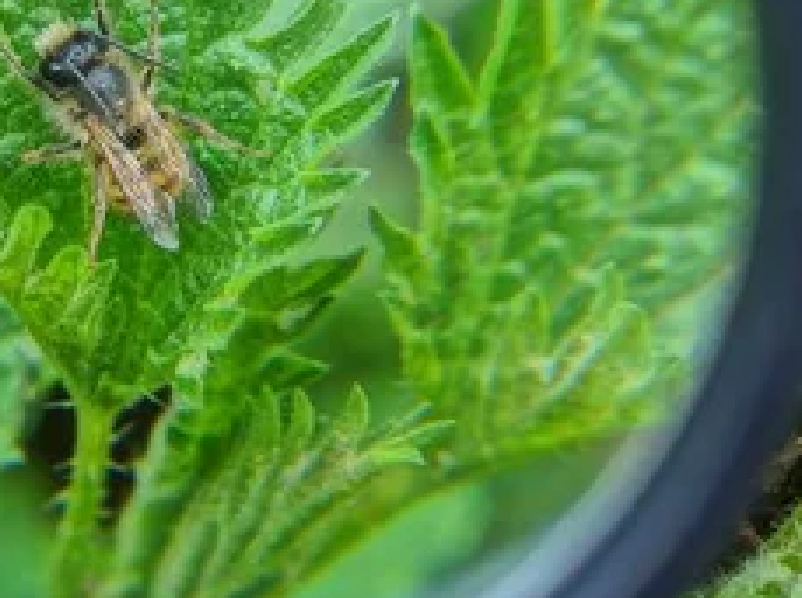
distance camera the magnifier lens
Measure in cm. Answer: I'd estimate 20.4 cm.
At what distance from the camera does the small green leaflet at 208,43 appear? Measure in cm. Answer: I'd say 20.6 cm.
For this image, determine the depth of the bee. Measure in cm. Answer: Its depth is about 20.3 cm.
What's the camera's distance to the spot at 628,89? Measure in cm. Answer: The spot at 628,89 sits about 19.2 cm away.
